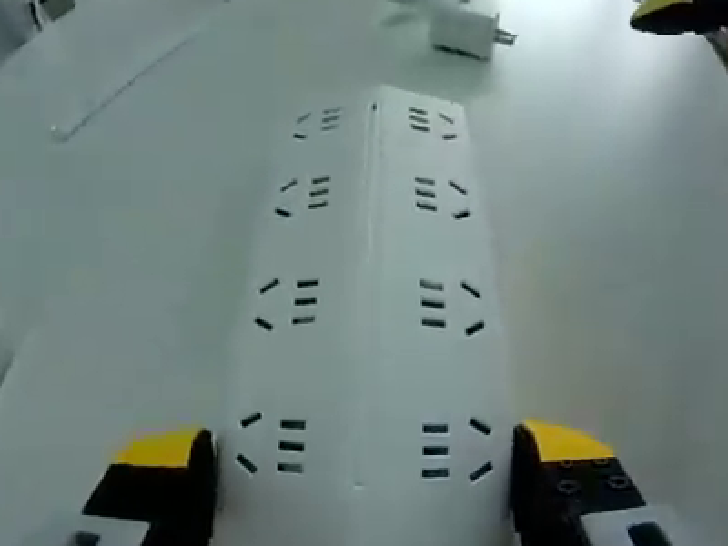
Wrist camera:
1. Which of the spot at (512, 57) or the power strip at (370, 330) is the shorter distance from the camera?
the power strip at (370, 330)
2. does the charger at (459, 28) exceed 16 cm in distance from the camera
yep
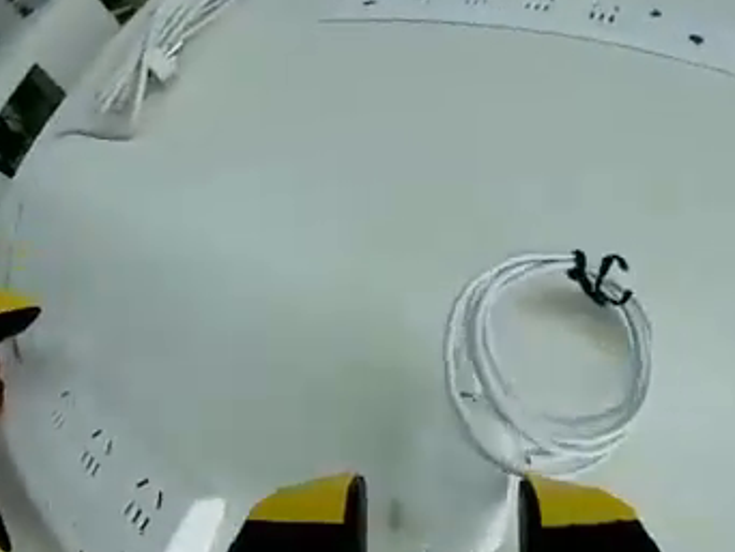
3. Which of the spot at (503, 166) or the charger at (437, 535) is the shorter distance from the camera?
the charger at (437, 535)
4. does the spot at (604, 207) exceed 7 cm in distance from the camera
yep
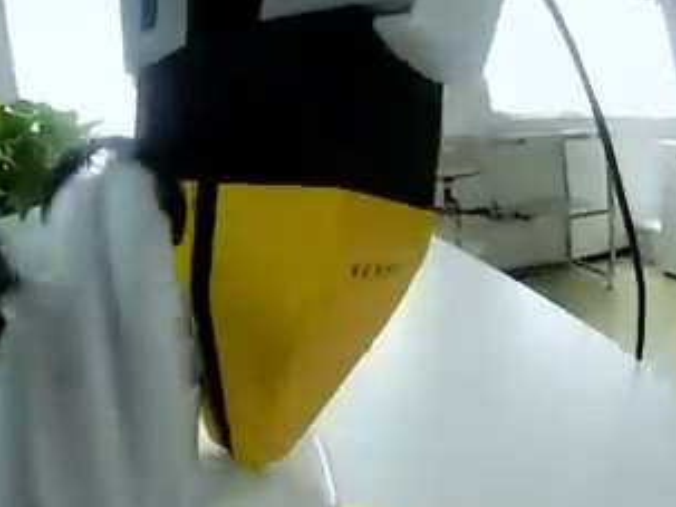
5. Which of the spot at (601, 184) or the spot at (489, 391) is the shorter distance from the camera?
the spot at (489, 391)
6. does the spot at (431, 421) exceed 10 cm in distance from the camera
yep
